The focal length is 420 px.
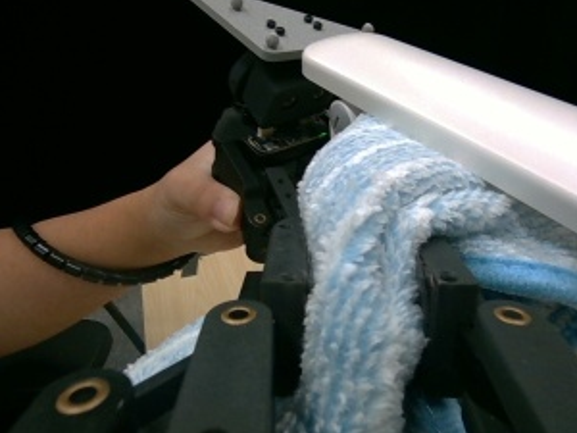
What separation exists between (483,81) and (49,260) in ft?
0.993

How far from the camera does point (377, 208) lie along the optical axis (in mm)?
82

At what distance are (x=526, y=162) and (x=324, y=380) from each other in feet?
0.232

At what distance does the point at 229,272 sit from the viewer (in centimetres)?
56.5

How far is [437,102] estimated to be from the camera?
0.116 m

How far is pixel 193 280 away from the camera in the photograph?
1.849ft

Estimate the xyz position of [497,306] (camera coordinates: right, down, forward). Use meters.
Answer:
(0.036, 0.016, 0.070)

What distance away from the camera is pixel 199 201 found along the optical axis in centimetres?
22.9

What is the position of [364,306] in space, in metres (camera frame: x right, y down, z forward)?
(0.014, 0.016, 0.074)

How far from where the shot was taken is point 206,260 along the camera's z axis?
596mm

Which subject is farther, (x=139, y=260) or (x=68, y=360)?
(x=68, y=360)

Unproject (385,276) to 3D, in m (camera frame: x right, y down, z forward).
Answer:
(0.019, 0.011, 0.079)

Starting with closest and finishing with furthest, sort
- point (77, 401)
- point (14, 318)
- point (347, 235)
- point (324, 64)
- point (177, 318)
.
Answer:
point (77, 401) < point (347, 235) < point (324, 64) < point (14, 318) < point (177, 318)

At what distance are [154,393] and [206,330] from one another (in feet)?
0.043

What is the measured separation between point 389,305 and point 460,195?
0.096 ft

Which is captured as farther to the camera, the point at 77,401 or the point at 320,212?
the point at 320,212

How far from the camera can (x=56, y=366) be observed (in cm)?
41.3

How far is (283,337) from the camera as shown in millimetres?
78

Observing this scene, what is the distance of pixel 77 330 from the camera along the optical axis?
1.496 ft

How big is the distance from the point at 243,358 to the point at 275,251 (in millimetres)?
30

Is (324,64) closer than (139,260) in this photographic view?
Yes

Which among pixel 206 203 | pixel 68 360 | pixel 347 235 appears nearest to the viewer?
pixel 347 235
